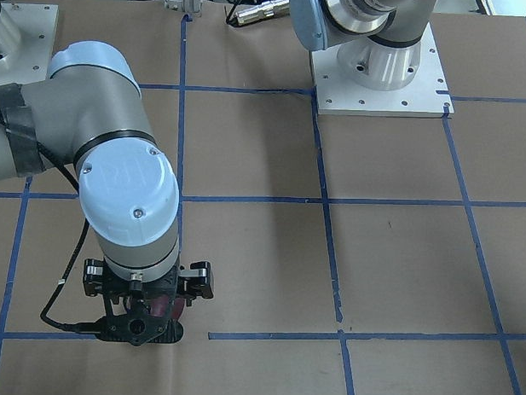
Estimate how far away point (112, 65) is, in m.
0.526
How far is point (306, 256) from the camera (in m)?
0.935
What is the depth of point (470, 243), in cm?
95.1
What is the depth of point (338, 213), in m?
0.975
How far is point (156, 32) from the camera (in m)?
1.158
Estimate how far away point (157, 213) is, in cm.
46.2
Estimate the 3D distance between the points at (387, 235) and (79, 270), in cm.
48.7
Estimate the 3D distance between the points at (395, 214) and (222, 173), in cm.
29.2
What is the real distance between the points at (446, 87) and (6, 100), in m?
0.881
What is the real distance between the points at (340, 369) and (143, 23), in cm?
76.8
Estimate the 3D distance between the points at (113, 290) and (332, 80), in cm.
69.5
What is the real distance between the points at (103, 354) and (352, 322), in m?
0.362
